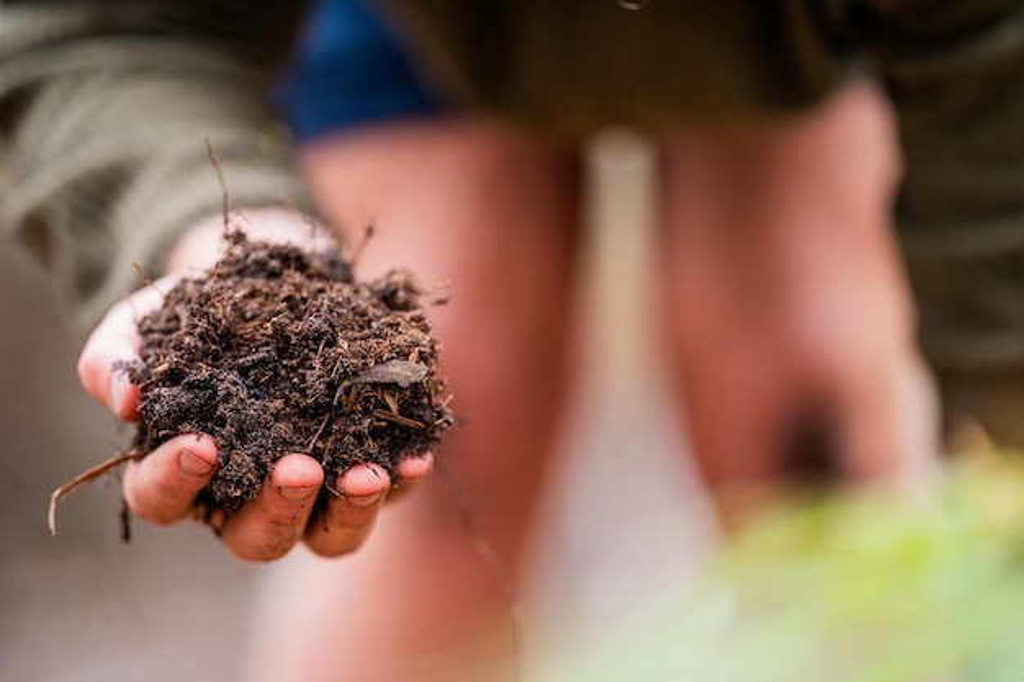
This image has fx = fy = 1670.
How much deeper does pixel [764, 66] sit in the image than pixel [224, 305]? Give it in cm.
Looks like 17.5 cm.

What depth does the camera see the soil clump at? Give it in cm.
The depth is 53.2 cm.

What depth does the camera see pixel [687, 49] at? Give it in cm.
Pixel [687, 49] sits about 70.7 cm away.

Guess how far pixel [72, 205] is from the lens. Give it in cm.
Roughly 69.9 cm.

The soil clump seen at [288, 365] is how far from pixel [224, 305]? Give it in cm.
Close to 3.0 cm.

